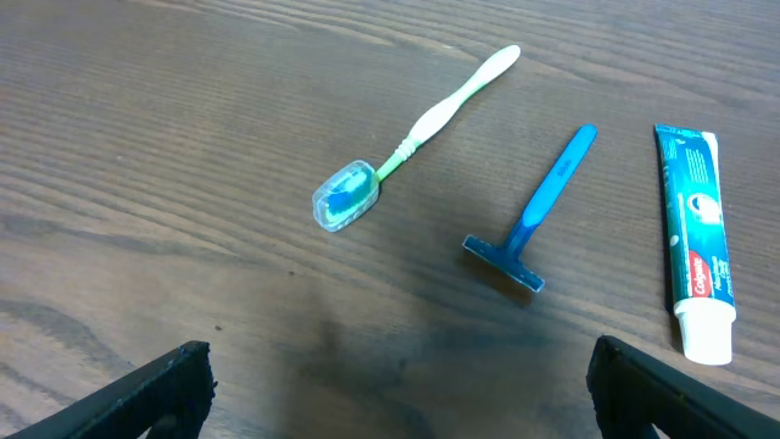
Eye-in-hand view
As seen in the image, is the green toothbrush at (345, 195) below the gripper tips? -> no
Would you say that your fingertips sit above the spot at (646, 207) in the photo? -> no
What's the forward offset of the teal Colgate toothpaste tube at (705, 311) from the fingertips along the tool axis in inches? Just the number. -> 2.5
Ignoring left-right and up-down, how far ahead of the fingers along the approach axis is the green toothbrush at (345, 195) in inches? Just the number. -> 4.4
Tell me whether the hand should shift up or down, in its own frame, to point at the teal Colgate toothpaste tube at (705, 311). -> down
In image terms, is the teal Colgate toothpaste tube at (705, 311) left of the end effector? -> no
